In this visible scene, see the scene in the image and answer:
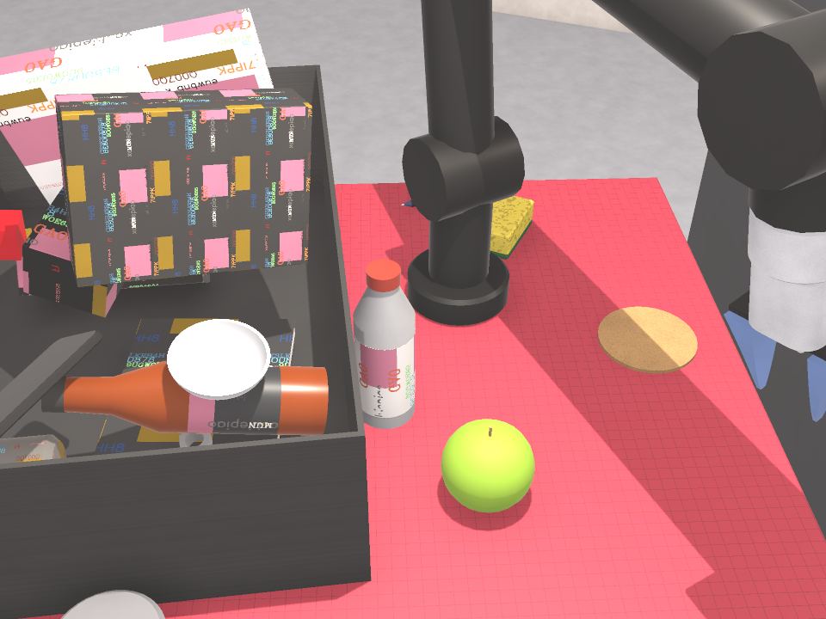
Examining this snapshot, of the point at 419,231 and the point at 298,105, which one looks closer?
the point at 298,105

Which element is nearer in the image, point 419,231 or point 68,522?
point 68,522

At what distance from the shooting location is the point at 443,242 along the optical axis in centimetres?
97.9

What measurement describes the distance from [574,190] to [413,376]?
45.8 centimetres

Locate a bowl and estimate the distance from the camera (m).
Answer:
(218, 358), 0.801 m

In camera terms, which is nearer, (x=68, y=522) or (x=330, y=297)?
(x=68, y=522)

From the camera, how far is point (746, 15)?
523 mm

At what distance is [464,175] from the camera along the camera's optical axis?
90.7 centimetres

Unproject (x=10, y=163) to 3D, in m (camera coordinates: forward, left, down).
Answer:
(1.146, 0.484, -0.176)

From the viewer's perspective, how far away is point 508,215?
1.122 meters

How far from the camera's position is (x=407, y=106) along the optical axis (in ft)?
9.950

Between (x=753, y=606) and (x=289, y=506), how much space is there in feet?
1.228

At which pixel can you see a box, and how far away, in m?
[184,181], 0.805 m

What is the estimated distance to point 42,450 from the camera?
0.790 m

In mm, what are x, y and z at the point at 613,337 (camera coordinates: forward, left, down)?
(997, -210, 29)

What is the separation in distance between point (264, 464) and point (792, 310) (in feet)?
1.190

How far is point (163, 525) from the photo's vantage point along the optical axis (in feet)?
2.277

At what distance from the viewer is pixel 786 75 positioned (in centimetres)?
47.5

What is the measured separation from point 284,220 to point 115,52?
0.235 m
